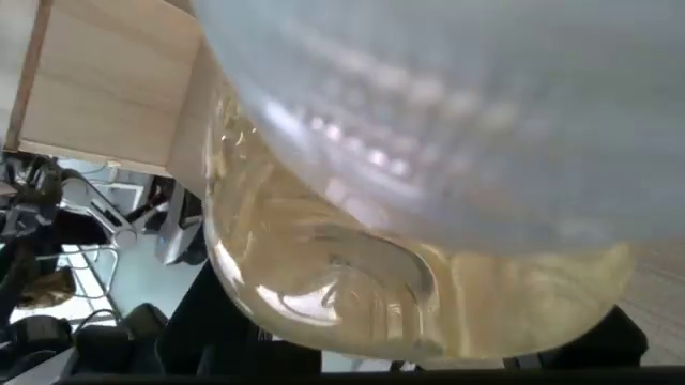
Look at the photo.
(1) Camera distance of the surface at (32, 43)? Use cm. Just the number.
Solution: 57.1
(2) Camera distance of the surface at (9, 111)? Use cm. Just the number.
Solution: 58.0
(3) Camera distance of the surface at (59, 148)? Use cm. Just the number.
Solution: 64.4
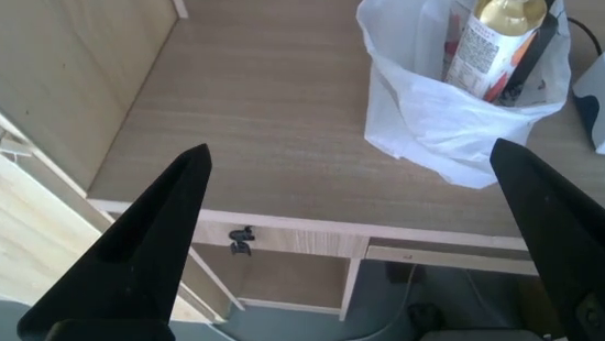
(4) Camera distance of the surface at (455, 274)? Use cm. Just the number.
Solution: 102.1
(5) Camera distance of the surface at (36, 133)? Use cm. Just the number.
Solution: 32.8
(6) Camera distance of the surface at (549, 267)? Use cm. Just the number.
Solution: 9.6
